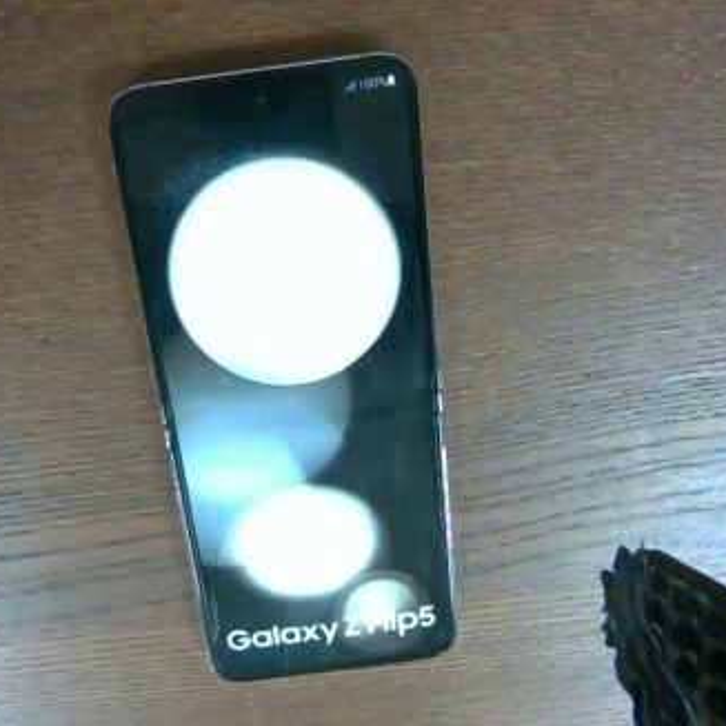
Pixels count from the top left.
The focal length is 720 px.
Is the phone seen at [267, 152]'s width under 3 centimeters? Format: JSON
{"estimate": false}
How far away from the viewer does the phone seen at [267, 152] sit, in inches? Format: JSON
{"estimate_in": 6.8}
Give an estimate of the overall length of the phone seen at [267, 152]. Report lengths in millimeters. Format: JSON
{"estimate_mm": 167}
